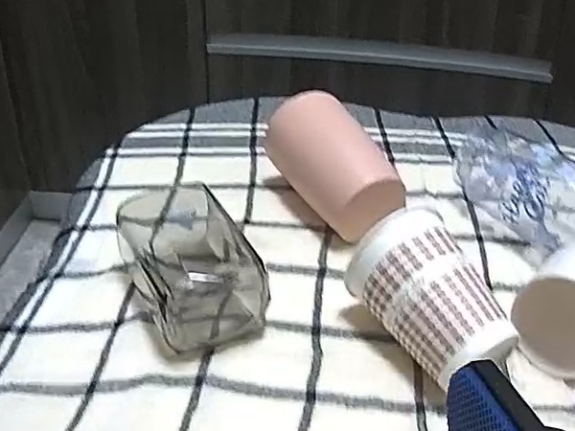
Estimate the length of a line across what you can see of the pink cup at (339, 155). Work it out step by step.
True size: about 6.8 cm
Opposite edges: (296, 192), (367, 132)
Apparent size = sqrt((367 - 296)^2 + (192 - 132)^2) = 93 px
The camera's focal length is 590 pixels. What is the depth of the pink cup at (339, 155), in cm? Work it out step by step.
Depth = focal length * true size / apparent size = 590 * 6.8 / 93 = 43.1 cm
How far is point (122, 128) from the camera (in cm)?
108.9
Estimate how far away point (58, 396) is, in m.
0.306
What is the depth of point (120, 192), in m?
0.477
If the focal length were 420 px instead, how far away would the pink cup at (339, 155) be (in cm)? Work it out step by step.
Depth = focal length * true size / apparent size = 420 * 6.8 / 93 = 30.7 cm
